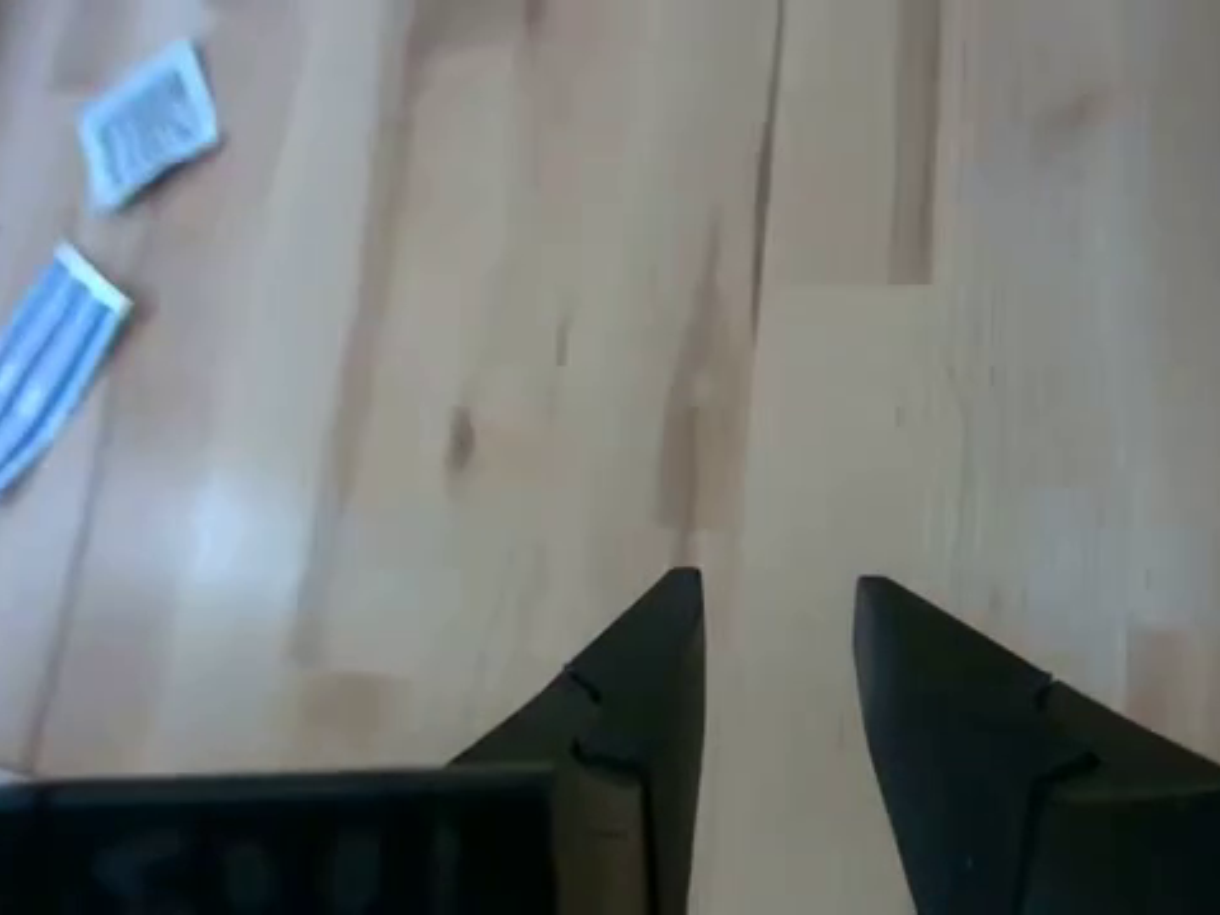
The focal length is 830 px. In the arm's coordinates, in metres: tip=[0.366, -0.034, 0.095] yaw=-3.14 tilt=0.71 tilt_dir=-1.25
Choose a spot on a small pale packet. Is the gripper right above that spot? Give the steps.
Small pale packet: at (148, 128)
Spot straight below the gripper: (855, 663)
Gap right in the image ≈ -0.247 m
Gap up in the image ≈ 0.197 m
Image right, in the arm's axes = (cos(yaw), sin(yaw)) = (cos(-3.14), sin(-3.14)) = (-1.000, -0.002)
Image up, in the arm's axes = (-sin(yaw), cos(yaw)) = (0.002, -1.000)
Move = gap right * image right + gap up * image up = -0.247 * (-1.000, -0.002) + 0.197 * (0.002, -1.000) = (0.247, -0.197) m
Goal = tip + move = (0.366, -0.034) + (0.247, -0.197) = (0.613, -0.231) m
Distance to move = sqrt(0.247^2 + (-0.197)^2) = 0.316 m
Lined up (within 0.02 m)? 0.316 >= 0.02, so no
